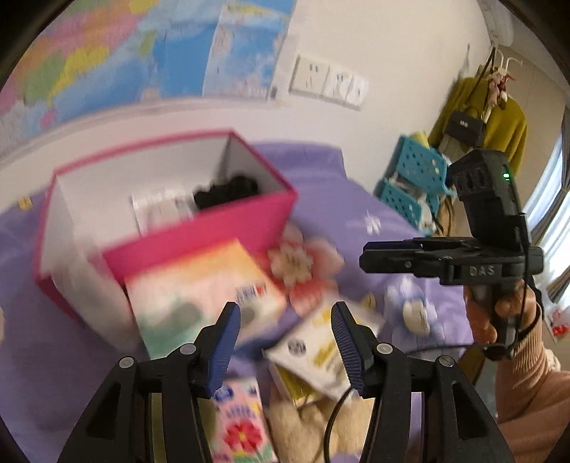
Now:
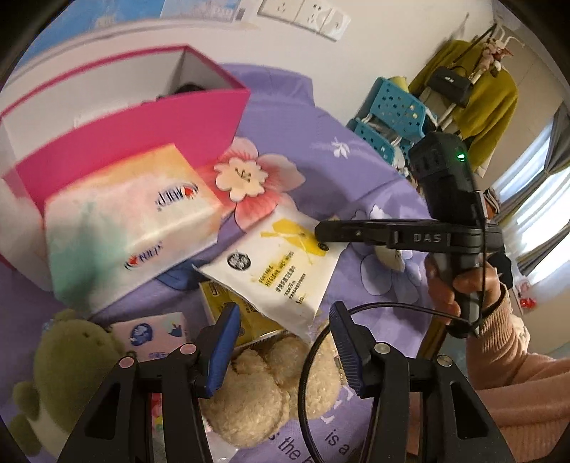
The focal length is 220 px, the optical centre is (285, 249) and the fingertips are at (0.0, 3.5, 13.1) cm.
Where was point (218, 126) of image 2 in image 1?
[272, 224]
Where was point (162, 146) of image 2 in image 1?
[230, 243]
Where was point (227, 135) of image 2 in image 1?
[279, 228]
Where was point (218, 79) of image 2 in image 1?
[267, 176]
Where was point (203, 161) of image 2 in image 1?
[259, 248]
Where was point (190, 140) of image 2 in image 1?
[249, 235]
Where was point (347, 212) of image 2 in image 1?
[380, 288]
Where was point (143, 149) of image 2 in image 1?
[212, 243]
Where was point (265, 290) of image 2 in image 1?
[318, 370]
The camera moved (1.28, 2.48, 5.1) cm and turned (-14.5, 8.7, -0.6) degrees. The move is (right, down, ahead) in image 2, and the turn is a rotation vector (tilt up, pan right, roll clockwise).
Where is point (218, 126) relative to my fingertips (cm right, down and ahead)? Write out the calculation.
Match in image 1: (272, 224)
Lens distortion: too large to triangulate
Depth ≈ 17.5 cm
Right of the camera ≈ -6.2 cm
Down from the camera ≈ -11.4 cm
From the fingertips = (right, down, depth) − fingertips = (-6.2, -11.4, 17.5) − (0.0, 3.5, 13.1) = (-6.2, -14.9, 4.4) cm
Between the fingers? no
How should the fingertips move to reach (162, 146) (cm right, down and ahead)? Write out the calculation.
Match in image 1: (230, 243)
Lens distortion: too large to triangulate
Depth ≈ 14.6 cm
Right of the camera ≈ -10.1 cm
Down from the camera ≈ -8.4 cm
From the fingertips = (right, down, depth) − fingertips = (-10.1, -8.4, 14.6) − (0.0, 3.5, 13.1) = (-10.1, -11.9, 1.5) cm
Between the fingers? no
